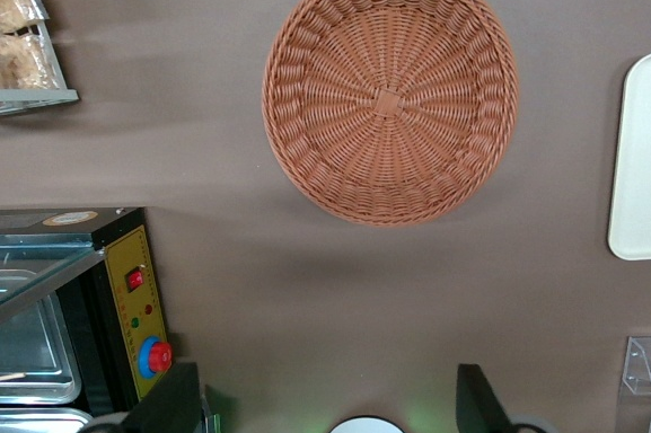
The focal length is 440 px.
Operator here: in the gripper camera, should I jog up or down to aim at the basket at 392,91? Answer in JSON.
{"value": "up"}
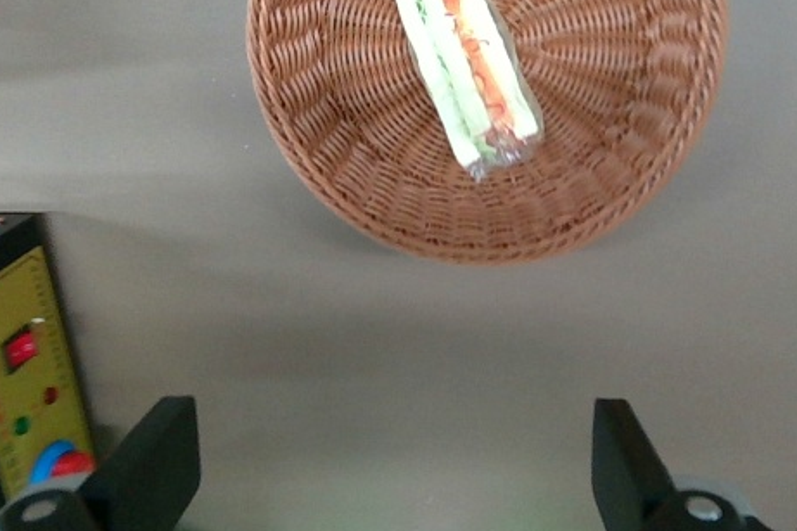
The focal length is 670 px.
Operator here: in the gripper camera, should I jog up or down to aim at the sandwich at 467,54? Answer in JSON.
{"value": "up"}
